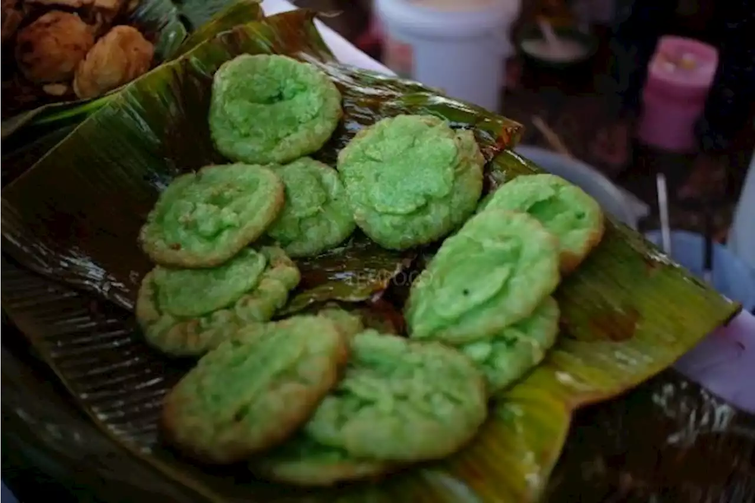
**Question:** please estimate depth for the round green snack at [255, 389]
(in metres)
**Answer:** 0.571 m

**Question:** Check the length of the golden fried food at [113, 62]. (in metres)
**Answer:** 0.056 m

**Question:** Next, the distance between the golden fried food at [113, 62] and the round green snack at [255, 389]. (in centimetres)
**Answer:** 28.4 cm

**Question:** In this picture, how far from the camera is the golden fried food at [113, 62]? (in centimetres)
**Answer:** 75.9 cm

